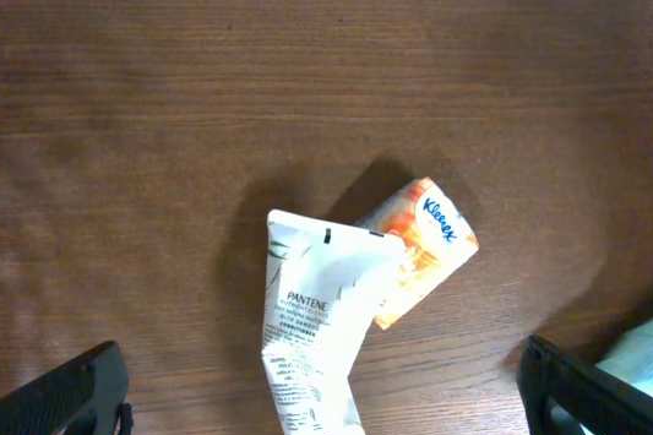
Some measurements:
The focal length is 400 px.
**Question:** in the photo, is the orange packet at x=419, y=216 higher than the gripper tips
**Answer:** yes

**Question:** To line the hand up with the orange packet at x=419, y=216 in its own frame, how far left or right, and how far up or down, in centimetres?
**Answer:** right by 5.2 cm, down by 2.1 cm

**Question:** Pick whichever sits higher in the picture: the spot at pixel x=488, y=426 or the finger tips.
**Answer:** the finger tips

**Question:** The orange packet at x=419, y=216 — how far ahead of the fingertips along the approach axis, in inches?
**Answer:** 4.9 in

